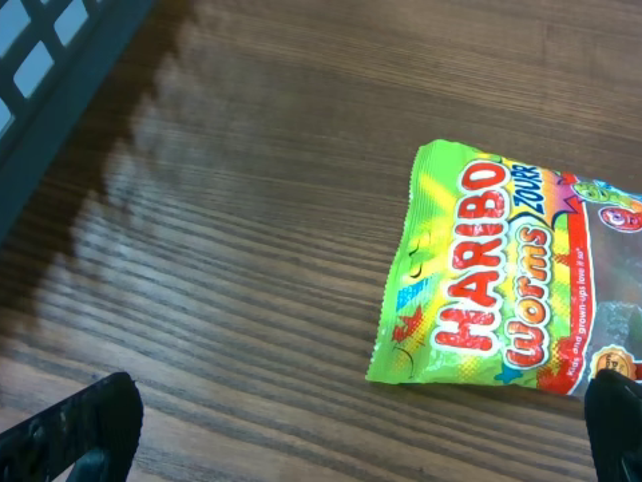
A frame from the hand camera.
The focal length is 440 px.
Prompt: Estimate the left/right move needed to align the gripper with the green-and-red packet.
1: 86 mm left
2: 86 mm right
Response: 2

Prompt: How far is the green-and-red packet beyond where the jaws currently end, along the gripper axis?
1: 89 mm
2: 20 mm
3: 42 mm
Response: 1

